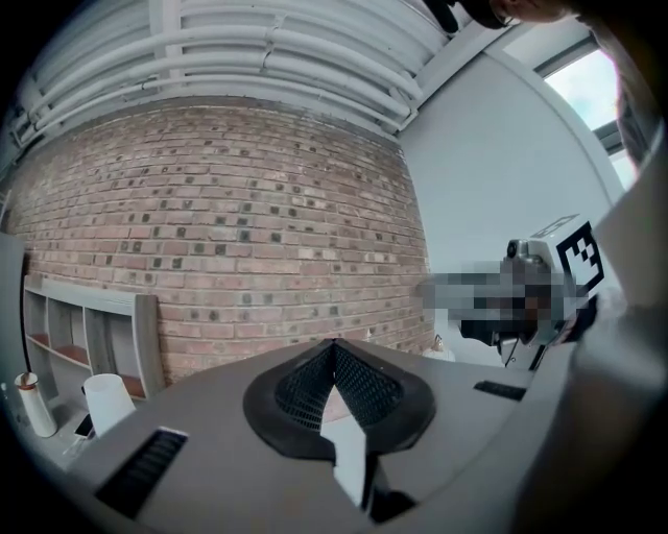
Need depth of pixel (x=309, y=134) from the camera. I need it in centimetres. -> About 75.0 cm.
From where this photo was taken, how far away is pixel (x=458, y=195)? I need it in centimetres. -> About 75.5 cm.
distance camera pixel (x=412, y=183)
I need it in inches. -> Roughly 41.6 in.
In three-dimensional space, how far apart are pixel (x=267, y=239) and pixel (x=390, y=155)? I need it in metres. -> Looks like 1.114 m.
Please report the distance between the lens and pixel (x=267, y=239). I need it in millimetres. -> Around 570 mm.
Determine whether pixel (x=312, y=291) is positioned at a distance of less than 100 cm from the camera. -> Yes
